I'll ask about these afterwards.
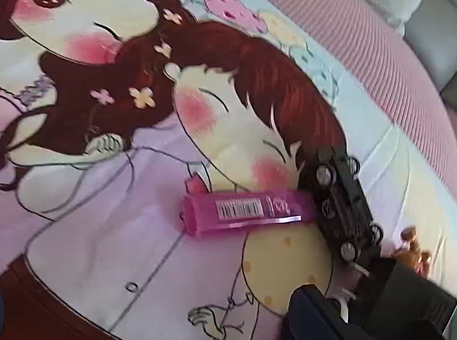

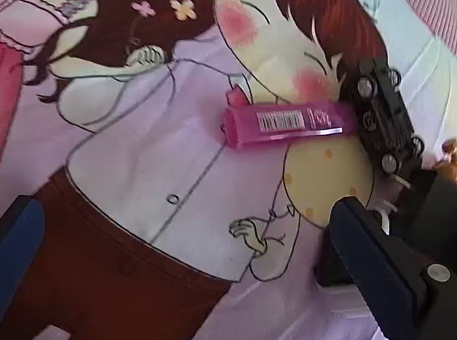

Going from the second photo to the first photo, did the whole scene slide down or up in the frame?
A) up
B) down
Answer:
B
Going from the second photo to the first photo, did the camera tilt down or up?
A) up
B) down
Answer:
A
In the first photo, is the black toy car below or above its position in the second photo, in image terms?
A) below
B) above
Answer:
A
